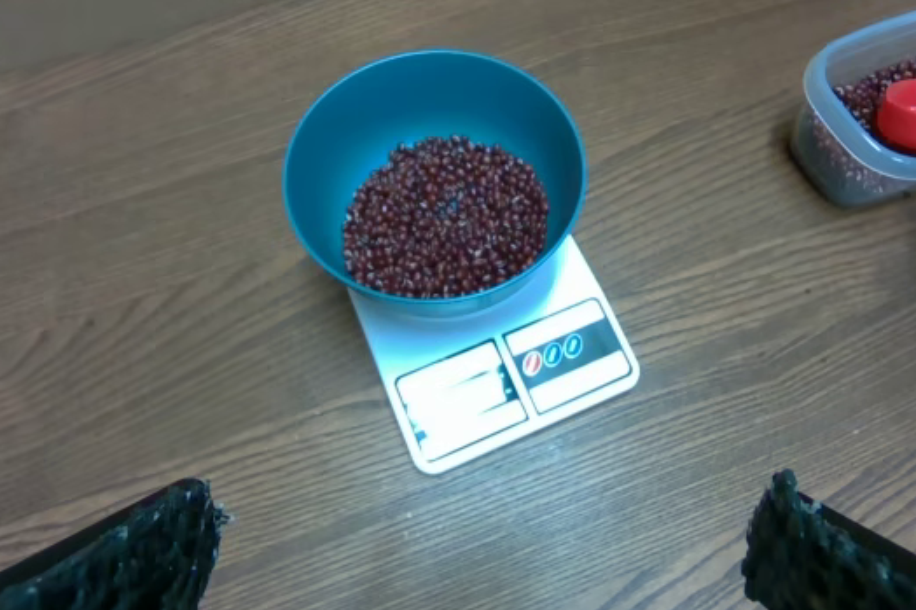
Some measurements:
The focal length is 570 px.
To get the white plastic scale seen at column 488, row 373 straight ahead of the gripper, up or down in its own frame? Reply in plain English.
It's down.
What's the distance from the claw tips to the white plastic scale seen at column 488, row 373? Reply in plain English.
My estimate: 26.0 cm.
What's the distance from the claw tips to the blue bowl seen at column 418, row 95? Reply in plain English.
My estimate: 32.3 cm.
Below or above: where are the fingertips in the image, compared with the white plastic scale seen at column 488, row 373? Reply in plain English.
In the image, the fingertips are below the white plastic scale seen at column 488, row 373.
